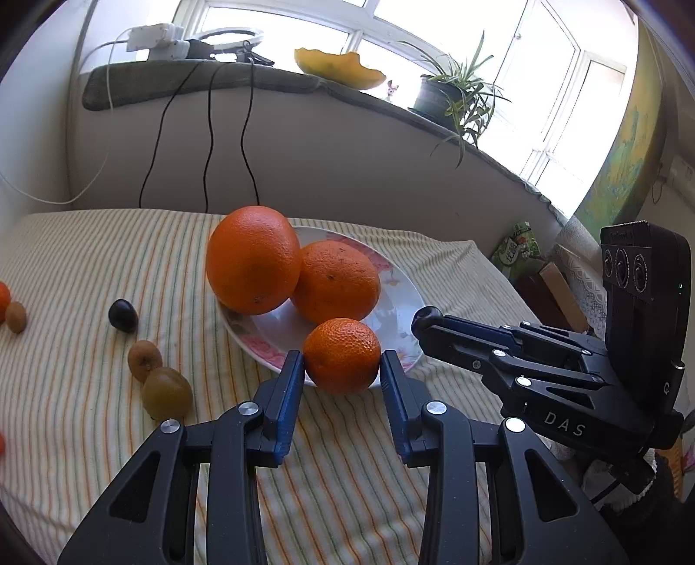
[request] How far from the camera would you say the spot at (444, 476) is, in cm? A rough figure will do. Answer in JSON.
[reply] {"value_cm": 5}
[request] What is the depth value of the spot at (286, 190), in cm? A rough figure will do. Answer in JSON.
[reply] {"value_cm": 47}
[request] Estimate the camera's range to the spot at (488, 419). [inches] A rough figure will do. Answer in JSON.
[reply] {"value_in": 8}
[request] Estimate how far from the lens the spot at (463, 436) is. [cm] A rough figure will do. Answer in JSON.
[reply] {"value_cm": 6}
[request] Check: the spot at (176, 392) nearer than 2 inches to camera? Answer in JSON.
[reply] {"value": false}
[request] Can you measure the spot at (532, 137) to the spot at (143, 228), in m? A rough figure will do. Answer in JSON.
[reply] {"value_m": 2.18}
